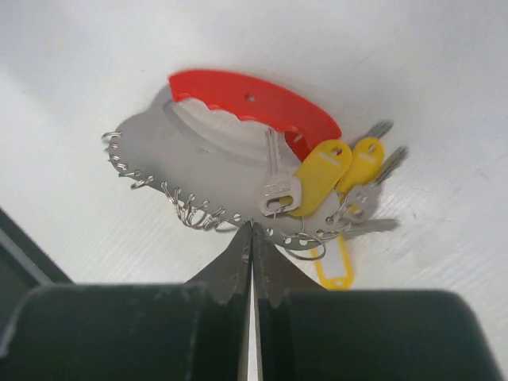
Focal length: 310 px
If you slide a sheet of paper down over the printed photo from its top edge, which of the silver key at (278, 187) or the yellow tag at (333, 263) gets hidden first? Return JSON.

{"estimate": "the silver key"}

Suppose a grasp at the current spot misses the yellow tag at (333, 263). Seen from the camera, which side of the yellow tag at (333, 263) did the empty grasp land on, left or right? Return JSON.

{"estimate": "left"}

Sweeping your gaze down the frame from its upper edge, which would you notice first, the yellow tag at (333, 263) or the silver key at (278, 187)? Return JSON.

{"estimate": "the silver key"}

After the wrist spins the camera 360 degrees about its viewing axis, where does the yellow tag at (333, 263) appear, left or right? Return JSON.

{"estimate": "right"}

